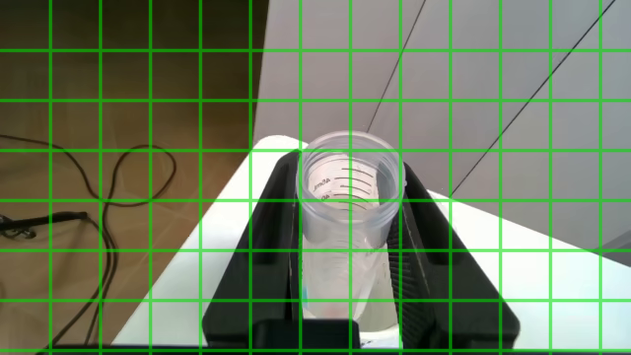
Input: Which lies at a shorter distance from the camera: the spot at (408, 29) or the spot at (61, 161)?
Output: The spot at (408, 29)
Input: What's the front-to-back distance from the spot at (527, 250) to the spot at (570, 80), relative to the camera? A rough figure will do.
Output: About 54 cm
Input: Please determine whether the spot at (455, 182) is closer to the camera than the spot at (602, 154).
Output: No
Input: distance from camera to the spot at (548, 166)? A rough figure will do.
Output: About 92 cm
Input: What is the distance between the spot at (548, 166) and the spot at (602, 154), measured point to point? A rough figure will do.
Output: About 13 cm
